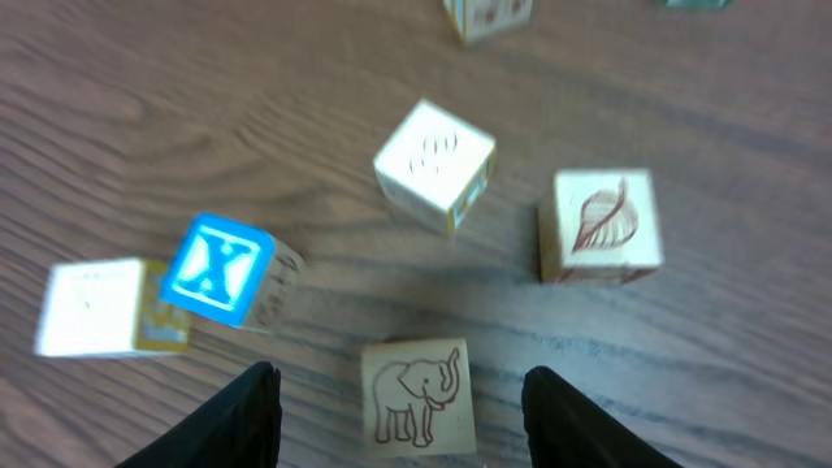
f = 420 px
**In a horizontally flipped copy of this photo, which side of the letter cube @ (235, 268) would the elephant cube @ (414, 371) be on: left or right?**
left

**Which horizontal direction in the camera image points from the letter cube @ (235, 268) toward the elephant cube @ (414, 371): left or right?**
right

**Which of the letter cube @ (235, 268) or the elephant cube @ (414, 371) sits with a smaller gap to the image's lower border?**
the elephant cube

